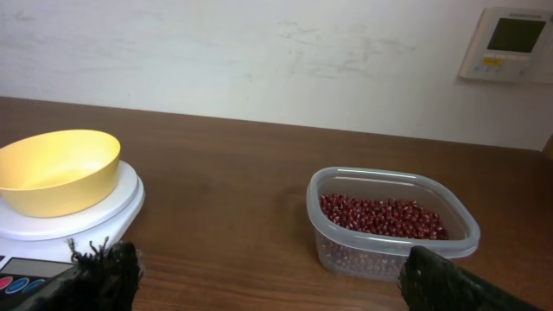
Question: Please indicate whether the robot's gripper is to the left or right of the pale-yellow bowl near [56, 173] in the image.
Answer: Right

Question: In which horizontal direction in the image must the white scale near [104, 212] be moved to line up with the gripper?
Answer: Right

